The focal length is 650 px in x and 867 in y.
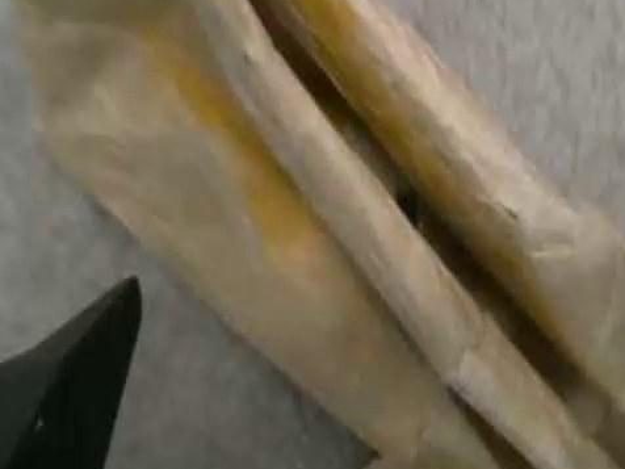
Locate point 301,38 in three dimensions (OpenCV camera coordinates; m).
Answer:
(-0.002, -0.027, 0.118)

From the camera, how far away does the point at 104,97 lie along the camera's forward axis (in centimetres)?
11.7

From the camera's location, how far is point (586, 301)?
112mm

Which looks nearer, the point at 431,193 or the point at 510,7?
the point at 431,193

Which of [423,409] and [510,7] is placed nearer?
[423,409]

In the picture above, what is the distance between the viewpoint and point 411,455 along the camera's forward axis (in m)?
0.113

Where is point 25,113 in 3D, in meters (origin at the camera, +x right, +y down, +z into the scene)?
(-0.056, -0.018, 0.129)

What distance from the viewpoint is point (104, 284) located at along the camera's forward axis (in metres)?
0.127

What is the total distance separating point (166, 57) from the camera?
0.109m

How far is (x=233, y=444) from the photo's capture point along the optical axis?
0.128 meters

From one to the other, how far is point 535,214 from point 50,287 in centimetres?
9.0

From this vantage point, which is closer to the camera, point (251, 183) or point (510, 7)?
point (251, 183)

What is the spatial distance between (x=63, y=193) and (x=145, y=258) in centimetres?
1.8

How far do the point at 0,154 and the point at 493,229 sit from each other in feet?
0.307

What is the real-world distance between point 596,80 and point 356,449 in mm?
88

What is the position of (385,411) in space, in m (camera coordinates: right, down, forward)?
(0.012, 0.022, 0.110)

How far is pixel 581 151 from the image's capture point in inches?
5.87

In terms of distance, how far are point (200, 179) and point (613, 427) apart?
79 millimetres

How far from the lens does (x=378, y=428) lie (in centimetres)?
11.1

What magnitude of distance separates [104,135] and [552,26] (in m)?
0.105

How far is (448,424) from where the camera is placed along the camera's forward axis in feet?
0.356
